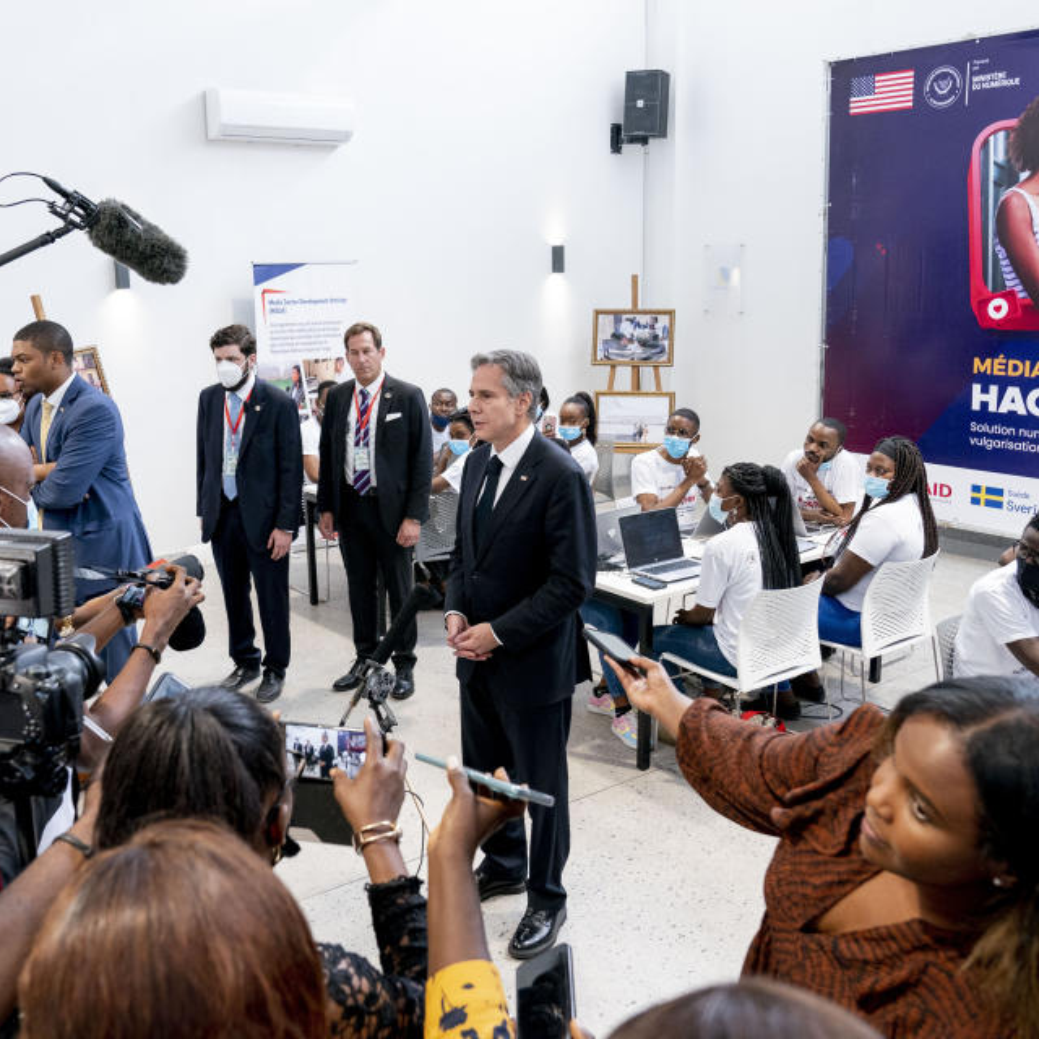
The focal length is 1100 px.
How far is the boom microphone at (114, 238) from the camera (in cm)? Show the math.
Edge pixels: (42, 178), (184, 277)
Actual span across the view ~ 37.3 cm
Span in pixels = sqrt((184 - 42)**2 + (277 - 178)**2) = 173 px
Distance = focal length * actual span / span in pixels = 1100 * 37.3 / 173 = 237.2 cm
